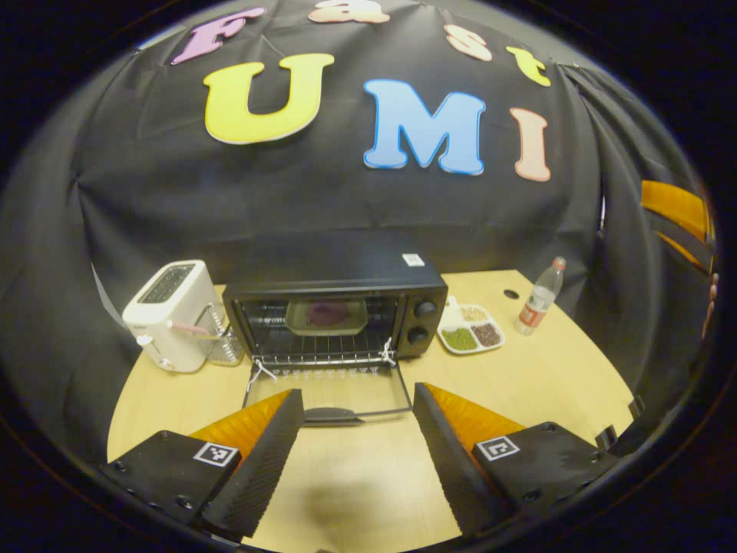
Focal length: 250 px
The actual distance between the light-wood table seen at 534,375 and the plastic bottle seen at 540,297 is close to 20 cm.
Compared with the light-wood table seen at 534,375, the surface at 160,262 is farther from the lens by 16 cm.
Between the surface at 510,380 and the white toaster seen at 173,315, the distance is 65 cm.
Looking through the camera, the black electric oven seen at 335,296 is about 34 cm away.
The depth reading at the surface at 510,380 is 40 cm.
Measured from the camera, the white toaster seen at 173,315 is 31 cm away.
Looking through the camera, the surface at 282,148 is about 48 cm away.
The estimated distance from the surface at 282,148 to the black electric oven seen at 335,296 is 43 cm.
